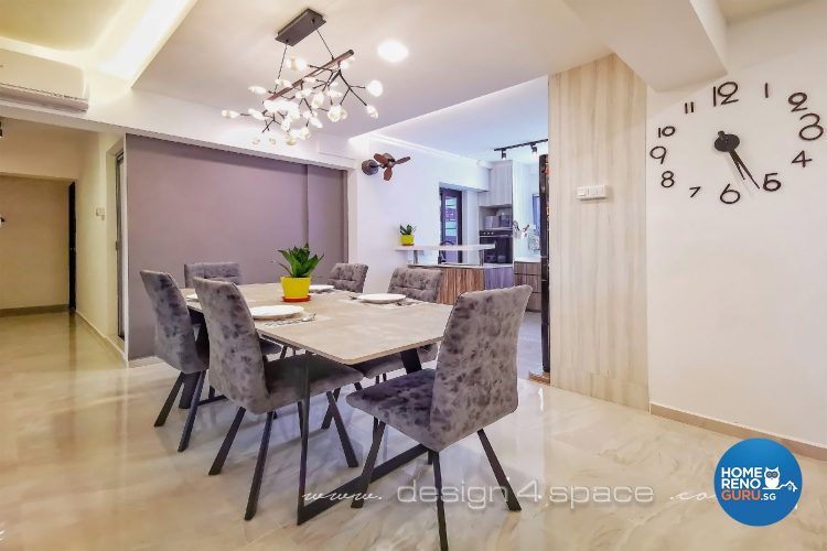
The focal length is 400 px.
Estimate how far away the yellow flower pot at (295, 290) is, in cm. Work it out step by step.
Opposite edges: (281, 285), (310, 285)
Physical size ≈ 17.3 cm
Size in the image = 310 - 281 = 29 px
Depth = focal length × physical size / size in the image = 400 × 17.3 / 29 = 238.6 cm
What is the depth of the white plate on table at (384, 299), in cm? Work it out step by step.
Opposite edges: (356, 298), (405, 298)
Physical size ≈ 28.3 cm
Size in the image = 405 - 356 = 49 px
Depth = focal length × physical size / size in the image = 400 × 28.3 / 49 = 231.0 cm
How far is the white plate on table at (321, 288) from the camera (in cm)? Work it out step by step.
Opposite edges: (309, 288), (334, 288)
Physical size ≈ 18.7 cm
Size in the image = 334 - 309 = 25 px
Depth = focal length × physical size / size in the image = 400 × 18.7 / 25 = 299.2 cm
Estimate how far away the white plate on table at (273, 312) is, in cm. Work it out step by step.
Opposite edges: (250, 313), (303, 311)
Physical size ≈ 24.7 cm
Size in the image = √((303 - 250)² + (313 - 311)²) = 53 px
Depth = focal length × physical size / size in the image = 400 × 24.7 / 53 = 186.4 cm
